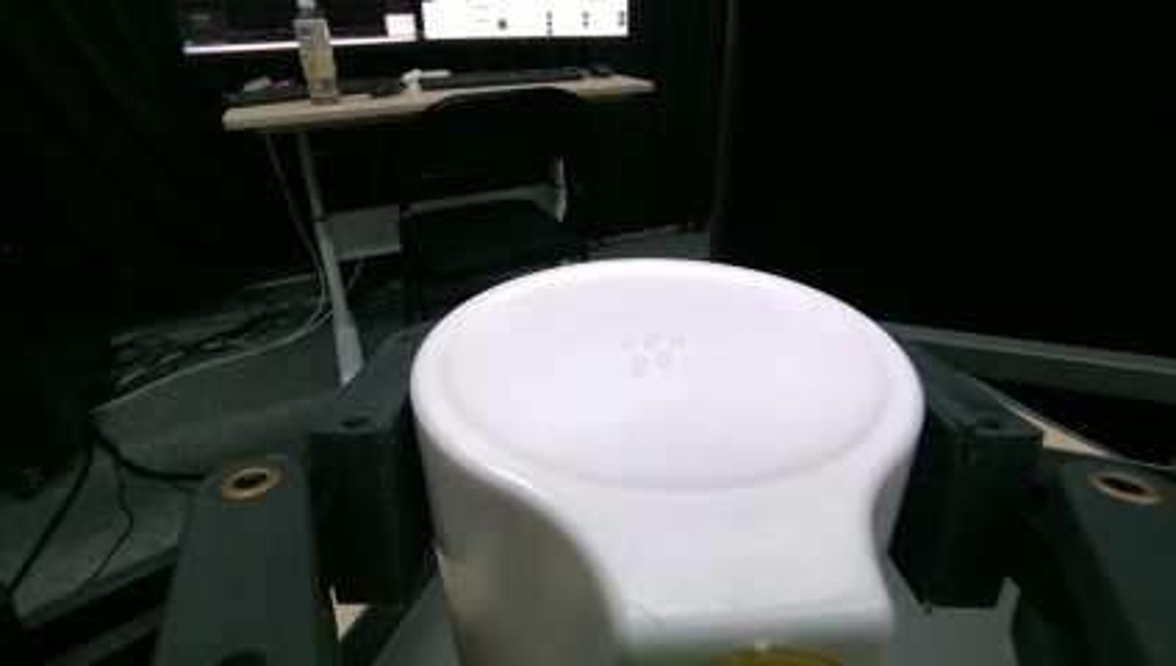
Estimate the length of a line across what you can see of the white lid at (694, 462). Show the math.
Physical size: about 5.5 cm
Edge pixels: (422, 462), (911, 462)
Apparent size = 911 - 422 = 489 px
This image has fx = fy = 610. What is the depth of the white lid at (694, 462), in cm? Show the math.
Depth = focal length * physical size / apparent size = 610 * 5.5 / 489 = 6.9 cm
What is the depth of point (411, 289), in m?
1.558
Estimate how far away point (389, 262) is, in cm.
212.9
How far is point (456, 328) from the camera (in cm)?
8.5
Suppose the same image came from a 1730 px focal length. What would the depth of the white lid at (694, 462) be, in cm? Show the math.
Depth = focal length * physical size / apparent size = 1730 * 5.5 / 489 = 19.5 cm
